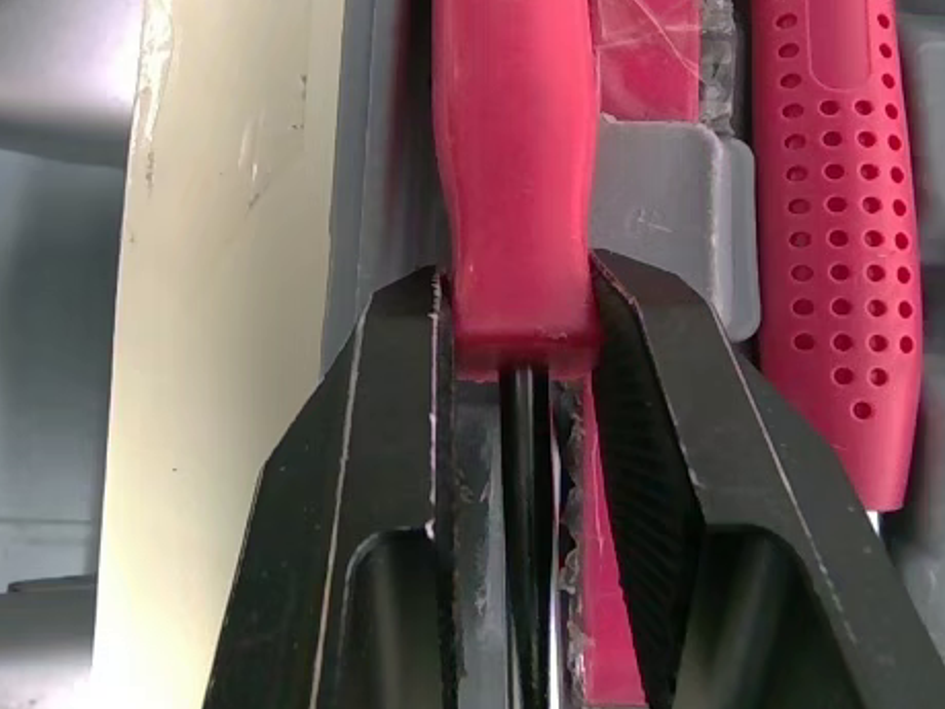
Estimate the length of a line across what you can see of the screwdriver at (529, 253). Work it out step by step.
Real size ≈ 1.5 cm
Opposite edges: (455, 253), (588, 253)
Apparent size = 588 - 455 = 133 px
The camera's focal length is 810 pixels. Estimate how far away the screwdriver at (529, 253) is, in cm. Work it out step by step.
Depth = focal length · real size / apparent size = 810 · 1.5 / 133 = 9.1 cm
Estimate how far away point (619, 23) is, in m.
0.116
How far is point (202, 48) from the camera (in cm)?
13.9
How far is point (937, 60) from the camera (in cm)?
12.1
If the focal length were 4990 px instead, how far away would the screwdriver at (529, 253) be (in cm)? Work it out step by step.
Depth = focal length · real size / apparent size = 4990 · 1.5 / 133 = 56.3 cm
